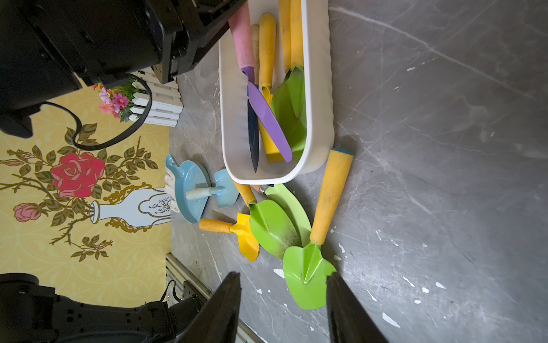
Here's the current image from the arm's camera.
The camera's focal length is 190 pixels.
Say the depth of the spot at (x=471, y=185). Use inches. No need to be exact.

6 in.

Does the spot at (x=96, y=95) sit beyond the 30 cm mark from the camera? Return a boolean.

True

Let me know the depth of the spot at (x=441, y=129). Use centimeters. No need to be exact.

16 cm.

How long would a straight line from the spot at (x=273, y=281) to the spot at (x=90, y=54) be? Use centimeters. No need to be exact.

32 cm.

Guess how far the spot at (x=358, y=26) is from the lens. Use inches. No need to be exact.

8 in.

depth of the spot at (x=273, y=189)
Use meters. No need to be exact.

0.30 m.

